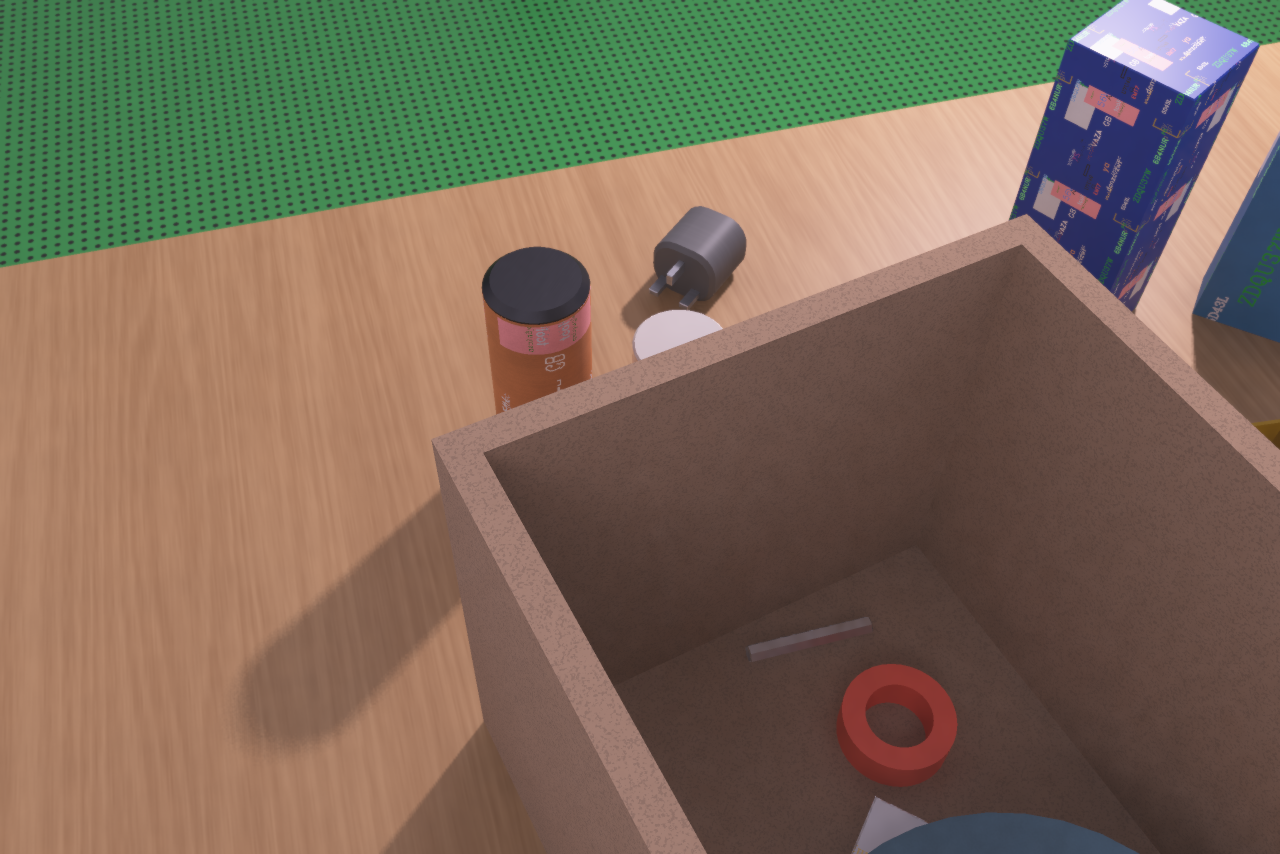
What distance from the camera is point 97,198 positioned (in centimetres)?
173.7

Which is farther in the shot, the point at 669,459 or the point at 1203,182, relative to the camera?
the point at 1203,182

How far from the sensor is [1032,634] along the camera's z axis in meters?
0.583

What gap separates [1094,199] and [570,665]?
1.481 feet

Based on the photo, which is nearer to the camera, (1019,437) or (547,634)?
(547,634)

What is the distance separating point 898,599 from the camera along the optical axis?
2.080 ft

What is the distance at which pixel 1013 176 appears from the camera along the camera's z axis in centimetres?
85.6

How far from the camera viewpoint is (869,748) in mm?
562

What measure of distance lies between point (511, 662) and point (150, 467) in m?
0.341

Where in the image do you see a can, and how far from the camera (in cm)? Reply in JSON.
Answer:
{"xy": [537, 324], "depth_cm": 58.0}

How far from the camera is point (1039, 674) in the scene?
1.937ft

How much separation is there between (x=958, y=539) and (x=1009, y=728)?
0.094 m

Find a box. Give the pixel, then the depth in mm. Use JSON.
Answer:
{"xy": [1130, 136], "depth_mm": 632}

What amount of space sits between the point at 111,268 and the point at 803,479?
49.4 cm

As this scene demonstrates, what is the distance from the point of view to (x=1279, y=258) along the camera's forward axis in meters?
0.718

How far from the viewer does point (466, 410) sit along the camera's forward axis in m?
0.713

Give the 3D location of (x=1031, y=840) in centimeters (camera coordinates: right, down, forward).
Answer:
(15.8, 16.7, 49.1)

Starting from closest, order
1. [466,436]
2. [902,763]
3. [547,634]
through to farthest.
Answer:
1. [547,634]
2. [466,436]
3. [902,763]

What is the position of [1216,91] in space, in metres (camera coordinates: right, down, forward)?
(0.291, -0.169, 0.616)
